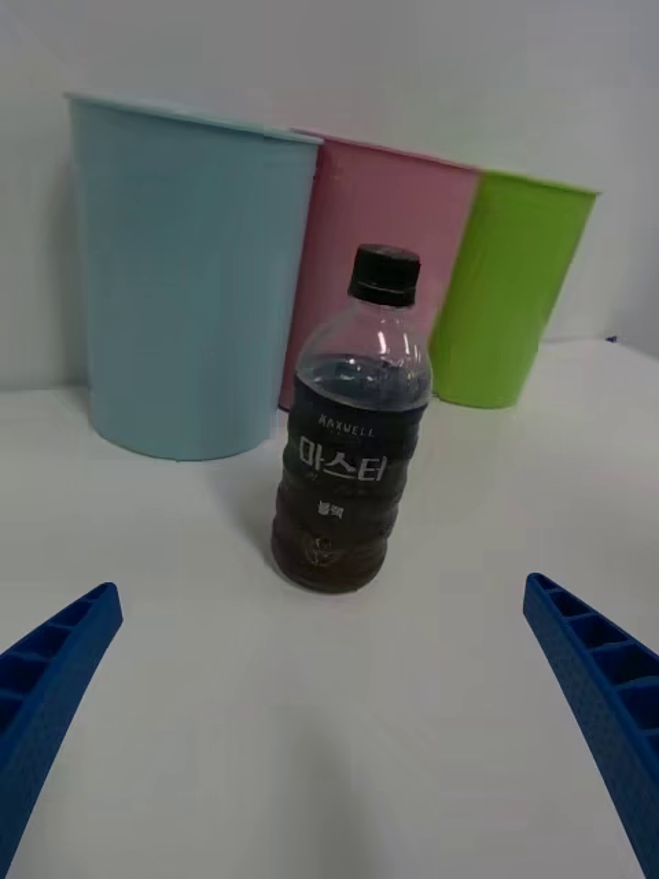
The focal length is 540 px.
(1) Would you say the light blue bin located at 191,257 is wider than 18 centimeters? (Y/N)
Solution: N.
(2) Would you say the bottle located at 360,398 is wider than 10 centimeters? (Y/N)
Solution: N.
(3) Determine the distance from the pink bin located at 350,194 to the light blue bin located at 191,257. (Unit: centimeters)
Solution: 14 centimeters.
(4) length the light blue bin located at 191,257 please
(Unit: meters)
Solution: 0.22 meters.
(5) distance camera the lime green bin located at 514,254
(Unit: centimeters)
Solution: 50 centimeters.
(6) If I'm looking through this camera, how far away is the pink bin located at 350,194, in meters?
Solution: 0.39 meters.
